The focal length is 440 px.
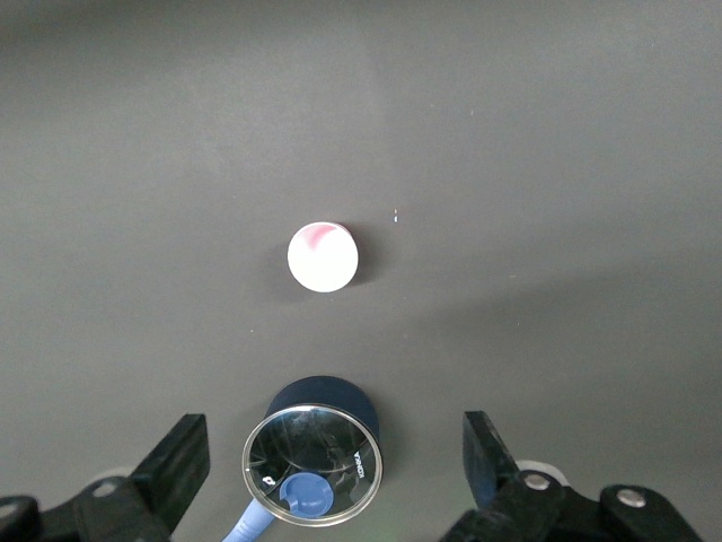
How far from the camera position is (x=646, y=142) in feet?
1.656

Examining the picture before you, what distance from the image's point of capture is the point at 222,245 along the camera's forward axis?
0.550 m

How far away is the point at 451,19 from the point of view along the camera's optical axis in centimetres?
48.0

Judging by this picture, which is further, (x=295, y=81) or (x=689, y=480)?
(x=689, y=480)

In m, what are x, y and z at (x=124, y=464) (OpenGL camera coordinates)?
(-0.350, -0.275, -0.631)

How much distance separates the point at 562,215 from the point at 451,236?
136 mm

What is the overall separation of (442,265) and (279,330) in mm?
228

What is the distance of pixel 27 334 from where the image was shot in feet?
1.922

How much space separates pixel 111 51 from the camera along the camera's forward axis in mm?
497

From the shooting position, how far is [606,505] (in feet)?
0.321

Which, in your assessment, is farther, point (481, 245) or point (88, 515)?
point (481, 245)

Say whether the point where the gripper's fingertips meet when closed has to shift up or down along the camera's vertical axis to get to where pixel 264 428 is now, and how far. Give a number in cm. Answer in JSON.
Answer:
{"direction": "down", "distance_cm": 11.9}

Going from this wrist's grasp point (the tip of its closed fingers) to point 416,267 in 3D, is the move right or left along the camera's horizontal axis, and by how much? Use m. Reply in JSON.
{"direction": "right", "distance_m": 0.076}

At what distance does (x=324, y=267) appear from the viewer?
0.485 metres

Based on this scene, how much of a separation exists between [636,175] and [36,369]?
2.688ft

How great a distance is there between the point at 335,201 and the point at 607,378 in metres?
0.428

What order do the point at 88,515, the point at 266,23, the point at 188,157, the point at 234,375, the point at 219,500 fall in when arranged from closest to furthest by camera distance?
1. the point at 88,515
2. the point at 266,23
3. the point at 188,157
4. the point at 234,375
5. the point at 219,500

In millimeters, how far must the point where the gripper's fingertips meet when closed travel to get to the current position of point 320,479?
359

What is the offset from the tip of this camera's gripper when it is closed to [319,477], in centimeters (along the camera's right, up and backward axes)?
(-3.9, -16.0, -31.7)

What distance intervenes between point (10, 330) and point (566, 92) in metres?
0.768

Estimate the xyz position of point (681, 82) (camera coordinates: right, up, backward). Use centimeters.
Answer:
(35.7, 21.7, -48.8)

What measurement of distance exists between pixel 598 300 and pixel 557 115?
0.235 meters

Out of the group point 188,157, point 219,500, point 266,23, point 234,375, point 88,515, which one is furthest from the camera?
point 219,500

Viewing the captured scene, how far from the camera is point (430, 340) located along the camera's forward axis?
1.883ft

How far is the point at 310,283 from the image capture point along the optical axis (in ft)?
1.567

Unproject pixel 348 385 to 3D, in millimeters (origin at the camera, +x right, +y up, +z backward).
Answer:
(-22, -147, -584)
